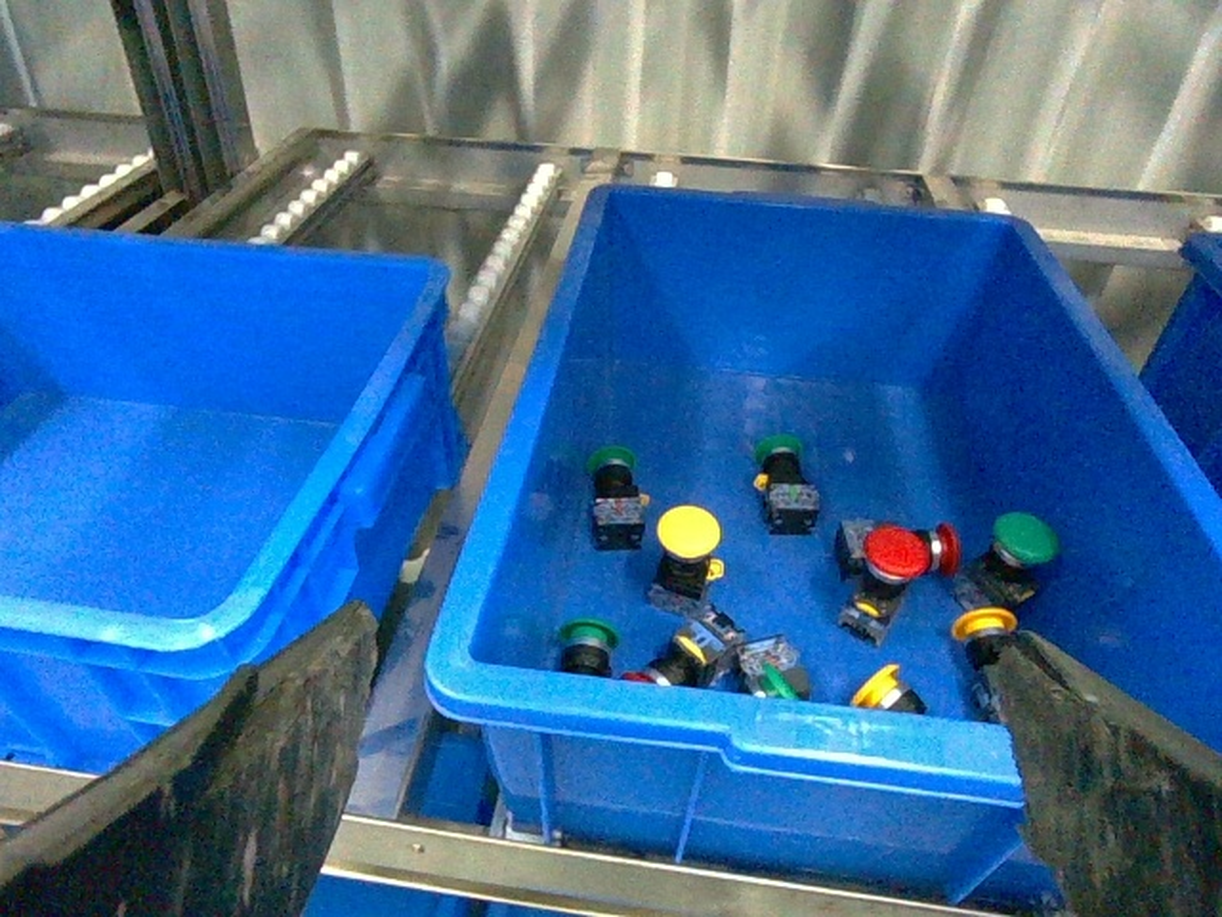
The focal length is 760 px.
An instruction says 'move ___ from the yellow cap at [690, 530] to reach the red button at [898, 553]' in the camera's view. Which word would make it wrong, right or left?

left

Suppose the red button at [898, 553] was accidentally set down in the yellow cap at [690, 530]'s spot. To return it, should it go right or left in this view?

right

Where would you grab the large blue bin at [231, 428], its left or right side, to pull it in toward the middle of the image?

right

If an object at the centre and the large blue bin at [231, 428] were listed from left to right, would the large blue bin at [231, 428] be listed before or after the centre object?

before

